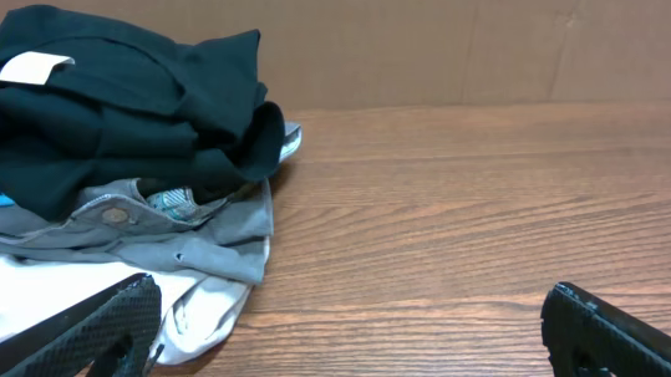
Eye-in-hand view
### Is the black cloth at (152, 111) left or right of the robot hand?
left

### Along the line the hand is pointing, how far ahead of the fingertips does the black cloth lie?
about 6.7 in

